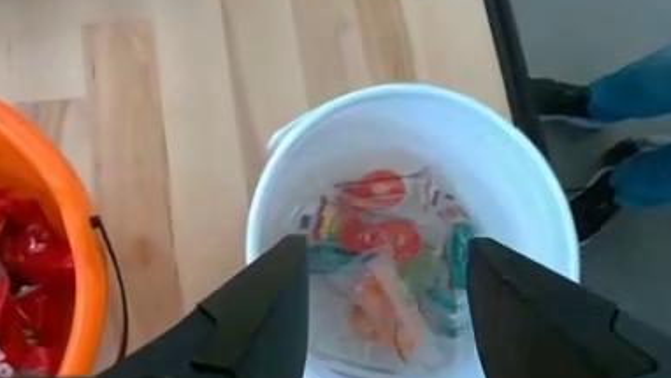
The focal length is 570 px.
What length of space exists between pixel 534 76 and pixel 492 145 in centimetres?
116.5

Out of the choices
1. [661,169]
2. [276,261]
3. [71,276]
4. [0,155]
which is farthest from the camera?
[661,169]

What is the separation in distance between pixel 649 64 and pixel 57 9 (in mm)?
1033

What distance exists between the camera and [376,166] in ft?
1.012

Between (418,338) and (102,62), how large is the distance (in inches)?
9.69

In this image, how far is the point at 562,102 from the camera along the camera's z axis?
1.257 meters

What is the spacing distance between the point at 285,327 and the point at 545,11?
147.3cm

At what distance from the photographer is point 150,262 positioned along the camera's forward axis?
0.330m

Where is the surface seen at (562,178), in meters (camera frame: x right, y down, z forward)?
(0.518, -0.025, 1.292)

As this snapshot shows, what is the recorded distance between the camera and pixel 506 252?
0.098 metres

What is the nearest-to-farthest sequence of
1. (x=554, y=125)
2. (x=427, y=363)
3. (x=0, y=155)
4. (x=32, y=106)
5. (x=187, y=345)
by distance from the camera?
1. (x=187, y=345)
2. (x=0, y=155)
3. (x=427, y=363)
4. (x=32, y=106)
5. (x=554, y=125)

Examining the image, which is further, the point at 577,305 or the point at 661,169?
the point at 661,169

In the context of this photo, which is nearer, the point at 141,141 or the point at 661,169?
the point at 141,141

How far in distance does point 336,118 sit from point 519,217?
106 mm

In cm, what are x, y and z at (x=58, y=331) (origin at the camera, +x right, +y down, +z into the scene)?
(-13.2, 6.8, 27.5)

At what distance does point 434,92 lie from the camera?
0.256m

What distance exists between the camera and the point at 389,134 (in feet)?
0.937

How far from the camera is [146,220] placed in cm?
33.4

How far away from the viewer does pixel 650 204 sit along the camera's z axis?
1.195 m

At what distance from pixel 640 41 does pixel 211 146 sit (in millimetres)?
1413

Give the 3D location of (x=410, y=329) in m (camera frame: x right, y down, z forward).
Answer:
(0.038, 0.071, 0.292)

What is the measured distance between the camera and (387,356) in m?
0.302

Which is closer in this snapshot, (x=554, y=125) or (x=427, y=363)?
(x=427, y=363)
